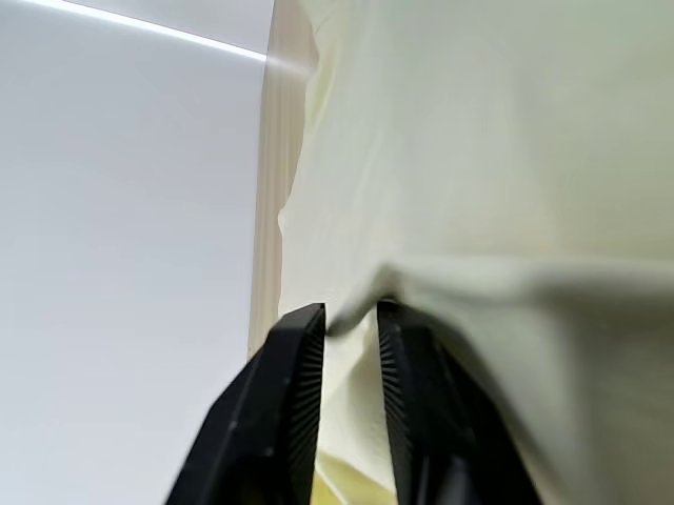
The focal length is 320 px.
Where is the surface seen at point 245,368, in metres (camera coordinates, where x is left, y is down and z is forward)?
(0.019, 0.020, 0.065)

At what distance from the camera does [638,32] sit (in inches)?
2.94

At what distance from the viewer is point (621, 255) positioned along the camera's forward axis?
0.237 ft

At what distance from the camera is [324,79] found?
0.849ft

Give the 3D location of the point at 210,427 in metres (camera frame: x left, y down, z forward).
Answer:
(0.025, 0.029, 0.061)

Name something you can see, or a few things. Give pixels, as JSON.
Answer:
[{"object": "T-shirt", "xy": [507, 158]}]

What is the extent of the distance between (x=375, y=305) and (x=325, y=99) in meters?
0.226

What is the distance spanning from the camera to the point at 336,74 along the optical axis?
0.234 m

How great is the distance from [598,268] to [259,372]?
76 millimetres

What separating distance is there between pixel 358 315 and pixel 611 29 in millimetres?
101

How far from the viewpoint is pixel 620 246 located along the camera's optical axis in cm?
7.3

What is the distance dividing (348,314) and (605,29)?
10.4cm

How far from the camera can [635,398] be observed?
64 mm

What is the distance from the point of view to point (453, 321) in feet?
0.260

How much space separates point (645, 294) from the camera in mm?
65
